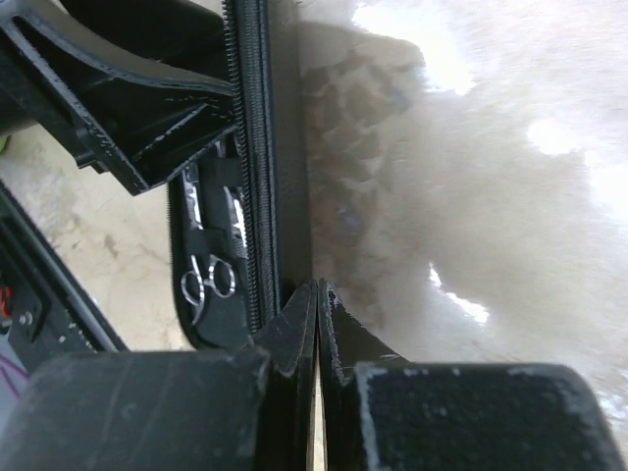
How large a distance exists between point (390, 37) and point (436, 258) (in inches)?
4.59

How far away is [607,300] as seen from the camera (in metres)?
0.168

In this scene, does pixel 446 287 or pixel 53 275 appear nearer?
pixel 446 287

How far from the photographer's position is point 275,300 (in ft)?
0.474

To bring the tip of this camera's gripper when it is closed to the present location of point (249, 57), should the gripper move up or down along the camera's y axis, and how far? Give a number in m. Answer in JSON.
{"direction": "up", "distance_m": 0.082}

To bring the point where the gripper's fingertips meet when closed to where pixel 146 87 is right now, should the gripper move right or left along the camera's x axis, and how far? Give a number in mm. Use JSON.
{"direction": "left", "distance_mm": 74}

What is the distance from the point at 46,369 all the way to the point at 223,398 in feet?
0.054

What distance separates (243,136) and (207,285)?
0.526 feet

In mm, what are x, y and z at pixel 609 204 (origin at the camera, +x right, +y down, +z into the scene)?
(123, -16, 162)

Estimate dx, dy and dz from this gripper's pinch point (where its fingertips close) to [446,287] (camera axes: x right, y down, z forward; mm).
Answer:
(67, 6, 53)

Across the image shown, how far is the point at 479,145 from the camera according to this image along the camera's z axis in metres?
0.184

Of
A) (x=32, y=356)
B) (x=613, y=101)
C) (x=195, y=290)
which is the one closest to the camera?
(x=613, y=101)

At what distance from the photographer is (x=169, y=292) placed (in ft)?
1.028

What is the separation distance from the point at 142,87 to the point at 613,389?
0.246 metres

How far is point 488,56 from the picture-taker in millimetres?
177

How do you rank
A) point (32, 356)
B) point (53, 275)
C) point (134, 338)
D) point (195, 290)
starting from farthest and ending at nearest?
point (32, 356) → point (53, 275) → point (134, 338) → point (195, 290)

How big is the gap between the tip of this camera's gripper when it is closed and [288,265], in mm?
14

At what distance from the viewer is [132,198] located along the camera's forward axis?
319 millimetres

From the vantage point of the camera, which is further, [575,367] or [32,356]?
[32,356]

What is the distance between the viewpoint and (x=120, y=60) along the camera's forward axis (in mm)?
146

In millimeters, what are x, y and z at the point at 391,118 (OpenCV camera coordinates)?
(36, -65, 203)

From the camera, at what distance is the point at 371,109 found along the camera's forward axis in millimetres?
208

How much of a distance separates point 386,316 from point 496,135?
111mm

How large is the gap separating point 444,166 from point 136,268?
0.267 m

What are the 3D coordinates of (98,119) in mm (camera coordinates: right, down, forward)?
(-92, -51, 158)

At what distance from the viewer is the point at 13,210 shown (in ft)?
1.398

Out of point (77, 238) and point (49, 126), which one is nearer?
point (49, 126)
